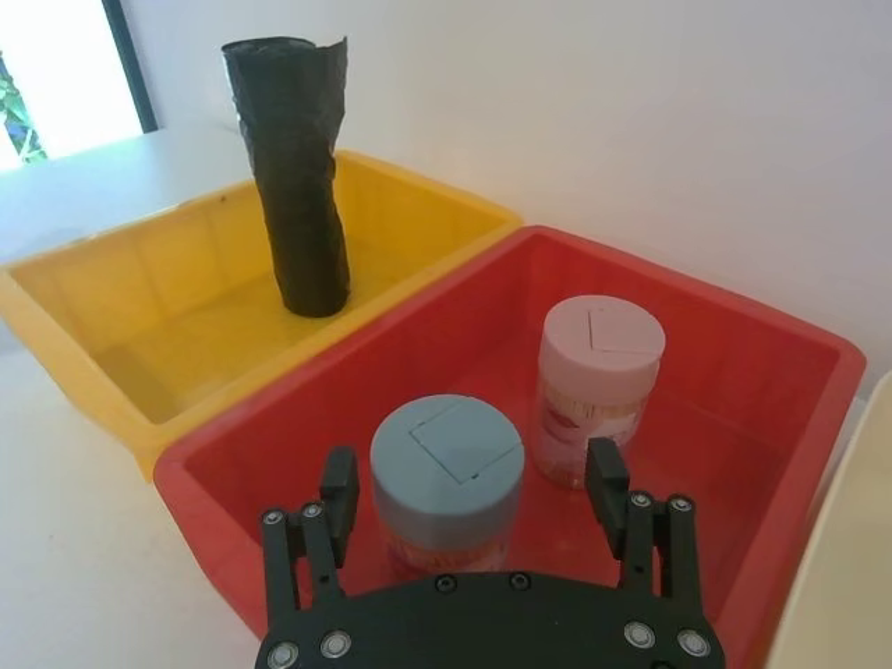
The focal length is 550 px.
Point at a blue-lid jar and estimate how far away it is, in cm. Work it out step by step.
Position in the image: (446, 481)
Opposite edges: (372, 481), (521, 481)
Apparent size = 521 - 372 = 149 px
Actual size ≈ 4.5 cm
Distance = focal length · actual size / apparent size = 550 · 4.5 / 149 = 16.6 cm
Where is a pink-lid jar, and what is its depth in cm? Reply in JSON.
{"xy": [600, 383], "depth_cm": 21.4}
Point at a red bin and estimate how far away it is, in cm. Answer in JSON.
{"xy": [781, 350], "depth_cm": 25.4}
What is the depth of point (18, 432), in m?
0.288
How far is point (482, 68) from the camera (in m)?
0.387
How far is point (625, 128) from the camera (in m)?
0.342
